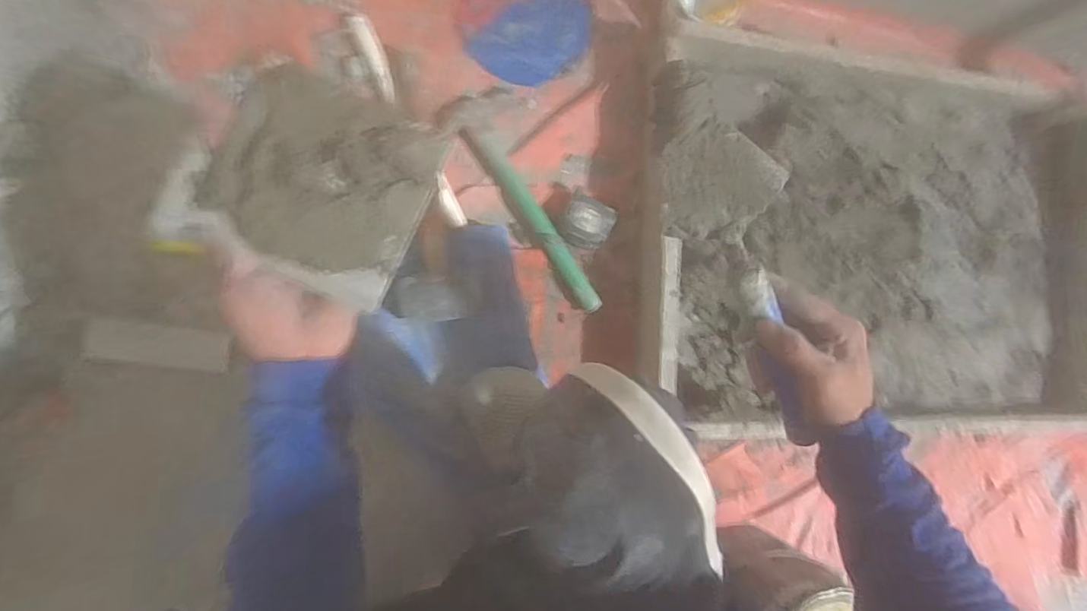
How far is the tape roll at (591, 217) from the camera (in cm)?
66.2
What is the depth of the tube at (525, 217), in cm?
65.4
